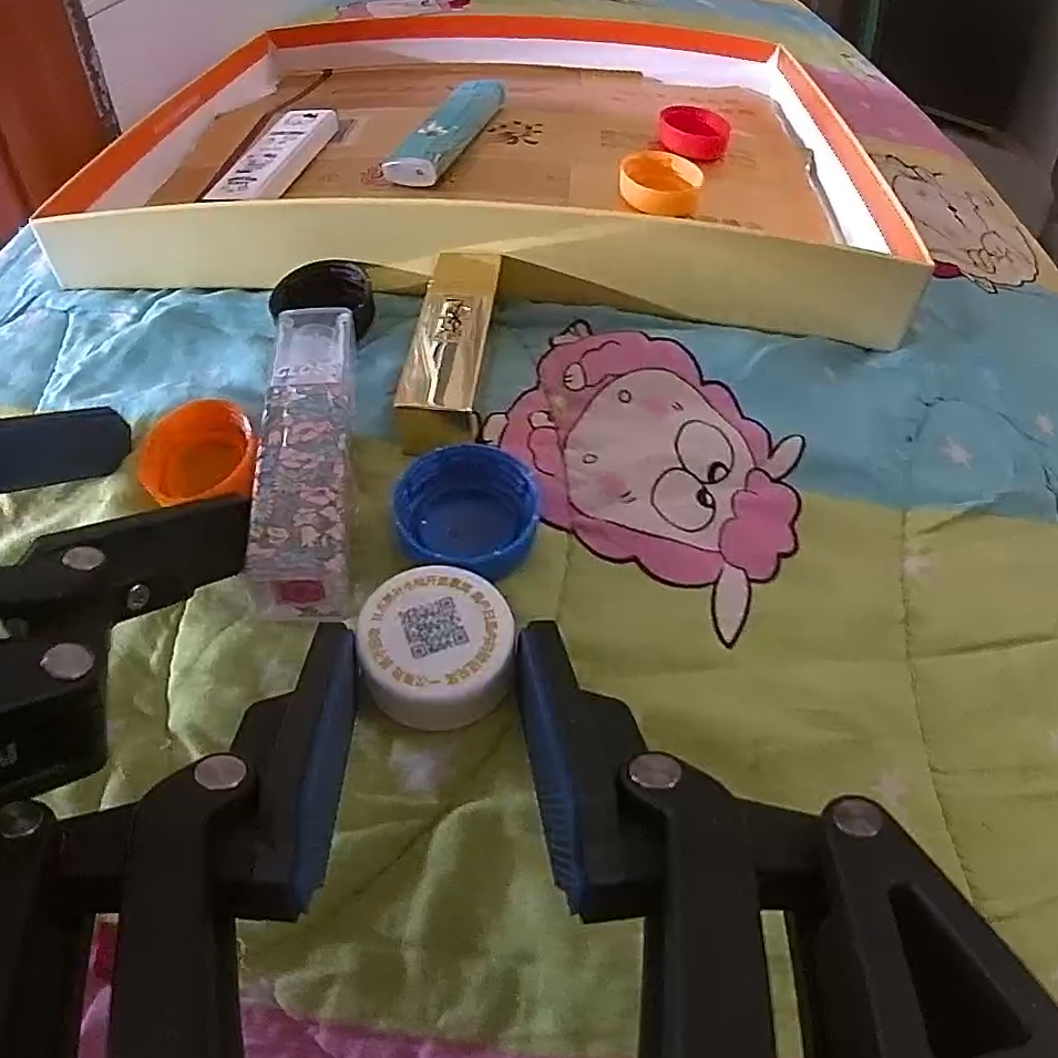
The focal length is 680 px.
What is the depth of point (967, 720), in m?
0.106
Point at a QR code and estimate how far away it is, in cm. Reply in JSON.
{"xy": [432, 624], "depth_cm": 12.1}
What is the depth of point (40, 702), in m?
0.071
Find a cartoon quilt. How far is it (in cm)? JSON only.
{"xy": [918, 574], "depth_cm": 13.0}
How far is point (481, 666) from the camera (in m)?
0.115
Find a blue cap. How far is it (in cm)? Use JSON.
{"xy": [469, 499], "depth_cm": 14.9}
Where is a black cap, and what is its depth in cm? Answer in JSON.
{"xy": [321, 284], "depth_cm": 19.1}
